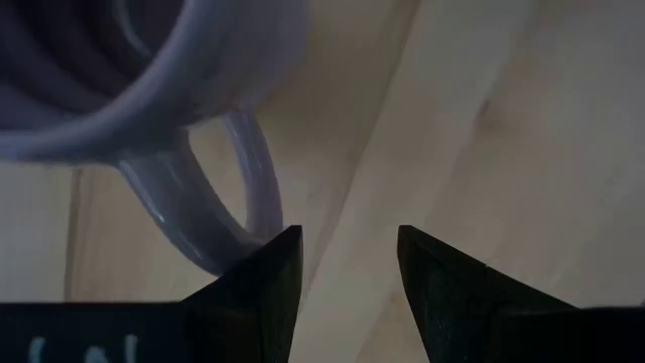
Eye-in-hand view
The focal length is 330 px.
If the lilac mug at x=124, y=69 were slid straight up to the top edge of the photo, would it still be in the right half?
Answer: No
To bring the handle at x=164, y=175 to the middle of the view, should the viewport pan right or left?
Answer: Left
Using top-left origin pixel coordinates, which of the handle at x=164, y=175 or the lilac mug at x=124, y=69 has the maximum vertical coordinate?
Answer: The handle
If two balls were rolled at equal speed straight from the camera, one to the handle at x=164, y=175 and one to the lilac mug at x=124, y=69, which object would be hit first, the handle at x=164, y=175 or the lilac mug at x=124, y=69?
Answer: The handle
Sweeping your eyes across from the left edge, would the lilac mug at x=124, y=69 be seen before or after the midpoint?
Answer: Before
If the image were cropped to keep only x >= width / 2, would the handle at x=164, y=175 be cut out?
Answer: Yes
